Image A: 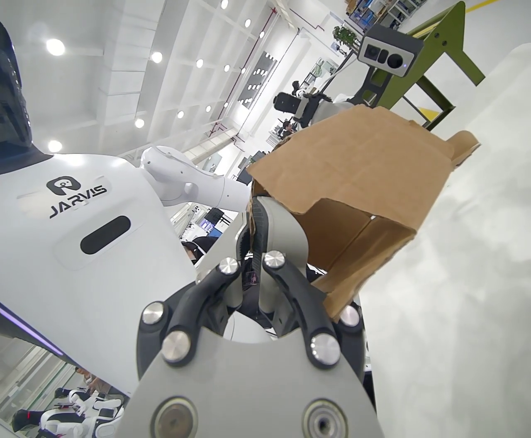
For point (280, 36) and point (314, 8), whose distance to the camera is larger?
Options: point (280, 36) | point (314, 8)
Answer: point (280, 36)
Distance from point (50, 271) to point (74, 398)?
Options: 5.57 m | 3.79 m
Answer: 3.79 m
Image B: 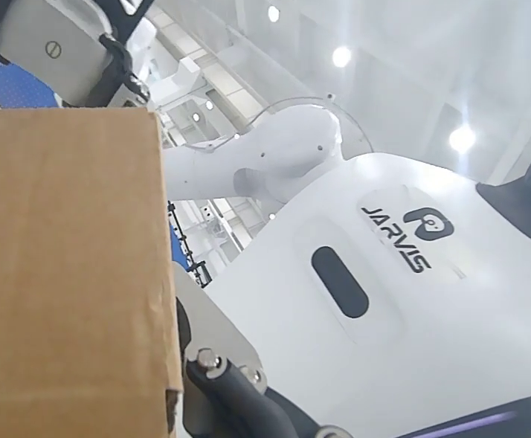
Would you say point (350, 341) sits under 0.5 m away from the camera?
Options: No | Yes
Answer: Yes
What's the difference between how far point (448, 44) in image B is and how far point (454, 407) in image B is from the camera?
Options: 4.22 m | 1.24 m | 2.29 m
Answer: 4.22 m
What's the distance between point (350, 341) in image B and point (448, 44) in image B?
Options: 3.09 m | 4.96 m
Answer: 4.96 m
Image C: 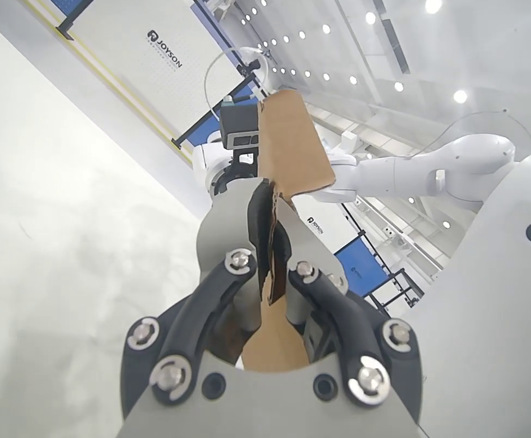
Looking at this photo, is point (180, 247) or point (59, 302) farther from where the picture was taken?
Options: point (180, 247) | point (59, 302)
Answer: point (180, 247)
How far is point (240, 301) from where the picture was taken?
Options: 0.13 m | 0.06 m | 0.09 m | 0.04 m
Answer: 0.09 m
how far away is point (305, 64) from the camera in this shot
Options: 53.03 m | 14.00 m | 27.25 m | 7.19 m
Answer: 7.19 m
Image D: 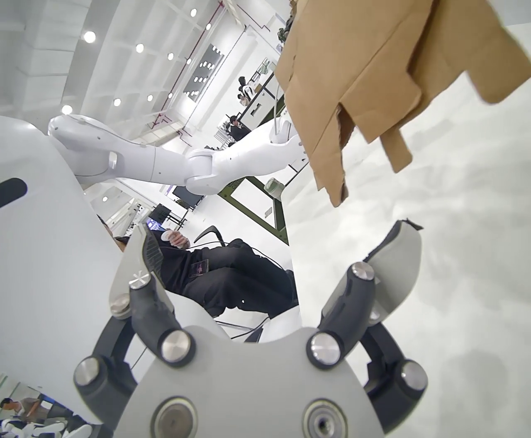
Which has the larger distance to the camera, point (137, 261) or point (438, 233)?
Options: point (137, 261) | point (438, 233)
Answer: point (438, 233)
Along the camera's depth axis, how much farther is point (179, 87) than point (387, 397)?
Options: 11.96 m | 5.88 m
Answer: 5.88 m
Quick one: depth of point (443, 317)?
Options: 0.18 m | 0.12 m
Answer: 0.18 m
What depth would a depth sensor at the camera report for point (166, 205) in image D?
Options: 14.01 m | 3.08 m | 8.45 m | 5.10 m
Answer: 5.10 m
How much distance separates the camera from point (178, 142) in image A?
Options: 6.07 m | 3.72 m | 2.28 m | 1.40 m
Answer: 6.07 m
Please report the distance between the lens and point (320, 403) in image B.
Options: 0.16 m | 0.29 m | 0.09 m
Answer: 0.29 m
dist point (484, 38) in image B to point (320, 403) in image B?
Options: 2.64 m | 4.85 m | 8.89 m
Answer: 4.85 m
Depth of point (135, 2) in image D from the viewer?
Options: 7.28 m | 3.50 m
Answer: 3.50 m
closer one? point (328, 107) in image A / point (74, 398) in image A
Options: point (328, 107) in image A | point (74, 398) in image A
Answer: point (328, 107) in image A
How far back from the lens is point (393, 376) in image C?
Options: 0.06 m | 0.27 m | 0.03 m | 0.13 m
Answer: 0.06 m
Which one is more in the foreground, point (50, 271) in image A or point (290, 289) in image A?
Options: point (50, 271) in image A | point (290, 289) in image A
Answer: point (290, 289) in image A
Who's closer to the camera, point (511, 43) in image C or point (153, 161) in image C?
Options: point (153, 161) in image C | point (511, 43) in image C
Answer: point (153, 161) in image C
